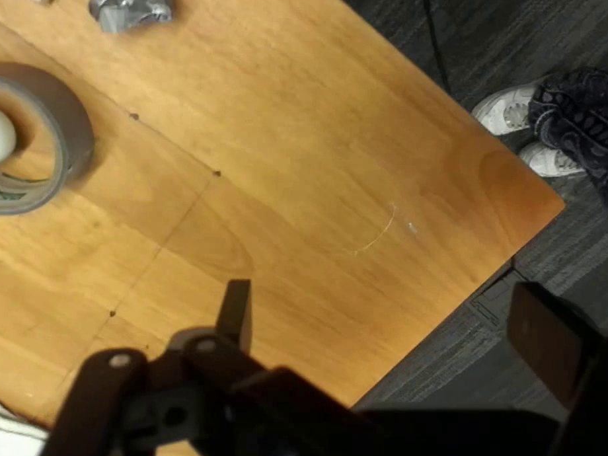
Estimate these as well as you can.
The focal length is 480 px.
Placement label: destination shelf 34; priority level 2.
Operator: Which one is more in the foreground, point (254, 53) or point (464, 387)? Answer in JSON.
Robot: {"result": "point (254, 53)"}
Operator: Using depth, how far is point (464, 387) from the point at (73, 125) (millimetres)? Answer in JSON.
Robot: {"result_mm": 1698}
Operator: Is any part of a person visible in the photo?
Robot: Yes, a person's feet and lower legs are visible.
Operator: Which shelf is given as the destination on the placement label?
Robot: The destination is shelf 34.
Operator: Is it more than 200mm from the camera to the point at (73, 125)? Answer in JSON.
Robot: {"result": true}
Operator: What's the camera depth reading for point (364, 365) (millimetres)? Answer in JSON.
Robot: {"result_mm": 436}
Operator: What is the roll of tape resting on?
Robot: A wooden tabletop
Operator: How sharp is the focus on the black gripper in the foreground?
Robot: Somewhat blurry
